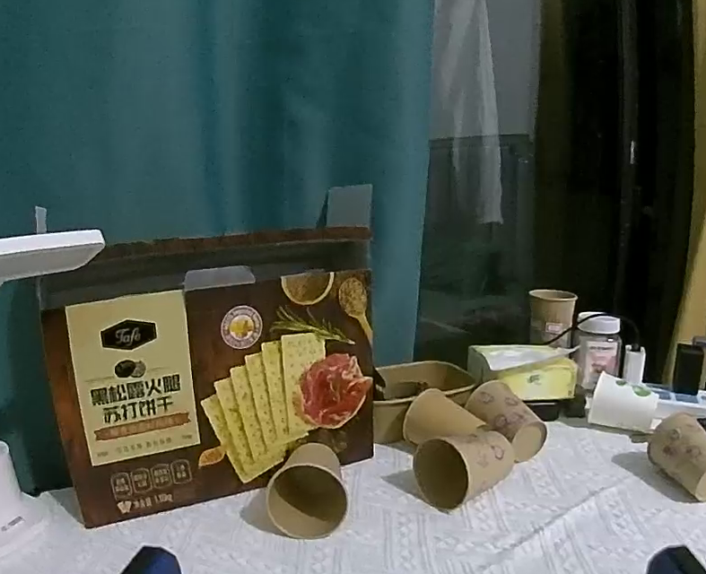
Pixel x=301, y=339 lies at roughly 55.8 centimetres from the camera.
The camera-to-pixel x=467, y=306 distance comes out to 155.5 centimetres.
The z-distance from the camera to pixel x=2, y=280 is 35.0 centimetres.
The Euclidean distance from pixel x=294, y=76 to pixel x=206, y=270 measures 27.8 centimetres.
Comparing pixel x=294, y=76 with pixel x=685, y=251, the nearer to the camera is pixel x=294, y=76.
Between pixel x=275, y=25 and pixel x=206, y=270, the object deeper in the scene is pixel x=275, y=25.
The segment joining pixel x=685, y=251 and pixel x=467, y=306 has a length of 64.8 centimetres.
